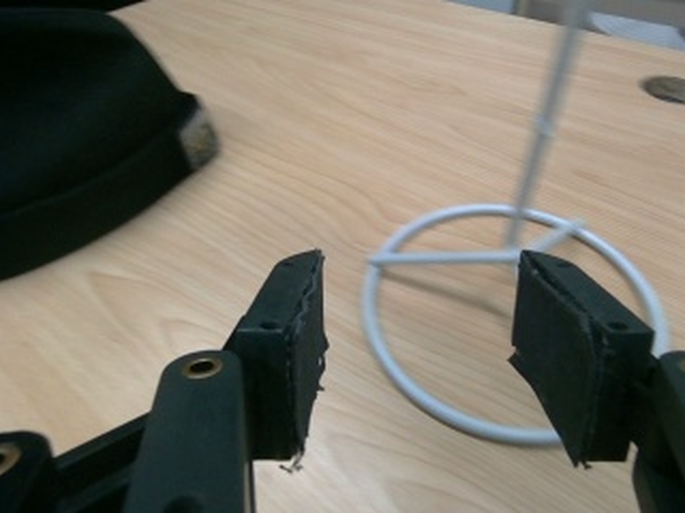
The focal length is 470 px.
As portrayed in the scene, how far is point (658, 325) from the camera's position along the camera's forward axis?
193 millimetres

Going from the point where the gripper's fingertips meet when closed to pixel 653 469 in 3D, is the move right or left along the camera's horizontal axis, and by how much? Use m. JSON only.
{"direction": "right", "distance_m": 0.027}

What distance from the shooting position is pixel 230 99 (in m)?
0.375

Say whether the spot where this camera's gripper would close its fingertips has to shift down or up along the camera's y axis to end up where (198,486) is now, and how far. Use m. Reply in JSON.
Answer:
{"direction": "down", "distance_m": 0.017}

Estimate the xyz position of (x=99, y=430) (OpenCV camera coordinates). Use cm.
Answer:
(-9.4, 6.8, 18.9)

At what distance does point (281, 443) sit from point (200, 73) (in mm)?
401

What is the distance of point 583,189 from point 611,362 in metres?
0.235

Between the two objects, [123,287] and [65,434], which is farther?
[123,287]

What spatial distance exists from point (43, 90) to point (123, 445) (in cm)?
25.6

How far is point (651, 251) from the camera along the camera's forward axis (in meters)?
0.230

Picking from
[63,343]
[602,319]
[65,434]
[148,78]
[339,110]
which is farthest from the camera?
[339,110]

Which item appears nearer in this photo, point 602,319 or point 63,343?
point 602,319

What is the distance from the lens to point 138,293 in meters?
0.238

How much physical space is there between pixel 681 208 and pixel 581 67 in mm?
191

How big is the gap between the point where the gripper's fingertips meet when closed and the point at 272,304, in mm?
43

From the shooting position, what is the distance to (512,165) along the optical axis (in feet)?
0.954

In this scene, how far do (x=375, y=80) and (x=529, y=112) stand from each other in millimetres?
129

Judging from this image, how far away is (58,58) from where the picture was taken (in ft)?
0.852

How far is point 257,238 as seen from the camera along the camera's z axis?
0.852 ft

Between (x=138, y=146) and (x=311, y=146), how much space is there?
107 millimetres

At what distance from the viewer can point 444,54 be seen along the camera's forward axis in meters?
0.417

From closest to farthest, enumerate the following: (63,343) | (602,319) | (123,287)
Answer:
(602,319), (63,343), (123,287)

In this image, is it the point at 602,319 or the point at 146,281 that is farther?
the point at 146,281

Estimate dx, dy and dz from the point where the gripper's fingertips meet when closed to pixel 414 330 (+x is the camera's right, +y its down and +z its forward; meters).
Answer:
(0.015, 0.027, 0.098)

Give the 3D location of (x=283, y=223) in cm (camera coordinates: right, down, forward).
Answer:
(-3.3, -1.9, 26.8)

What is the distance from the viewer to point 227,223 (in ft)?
0.889

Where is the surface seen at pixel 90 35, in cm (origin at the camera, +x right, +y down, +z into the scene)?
(-13.7, -12.2, 26.6)
